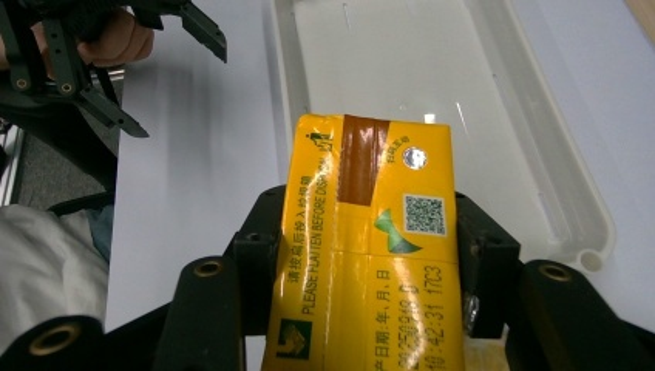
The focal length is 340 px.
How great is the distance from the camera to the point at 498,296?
72mm

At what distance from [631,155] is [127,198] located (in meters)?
0.428

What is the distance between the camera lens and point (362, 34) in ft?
1.114

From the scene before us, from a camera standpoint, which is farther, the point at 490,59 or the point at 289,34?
the point at 289,34

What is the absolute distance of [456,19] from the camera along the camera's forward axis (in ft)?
1.097

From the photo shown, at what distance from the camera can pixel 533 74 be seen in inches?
10.34

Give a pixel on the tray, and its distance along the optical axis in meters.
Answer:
(433,68), 0.316 meters

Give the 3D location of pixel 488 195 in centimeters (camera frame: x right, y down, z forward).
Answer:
(12.9, 0.8, 26.7)

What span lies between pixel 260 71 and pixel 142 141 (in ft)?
0.433

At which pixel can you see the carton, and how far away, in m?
(363,255), 0.075 m

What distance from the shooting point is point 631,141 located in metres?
0.274

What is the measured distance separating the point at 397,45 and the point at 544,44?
0.449 ft

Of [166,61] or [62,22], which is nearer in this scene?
[62,22]

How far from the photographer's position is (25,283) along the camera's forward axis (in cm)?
33.9

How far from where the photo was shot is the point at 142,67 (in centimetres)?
35.3

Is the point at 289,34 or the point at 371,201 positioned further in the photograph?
the point at 289,34

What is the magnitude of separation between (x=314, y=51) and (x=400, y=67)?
0.087 metres

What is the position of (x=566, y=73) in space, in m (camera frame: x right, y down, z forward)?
(0.216, -0.101, 0.301)

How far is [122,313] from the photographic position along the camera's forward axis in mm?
265
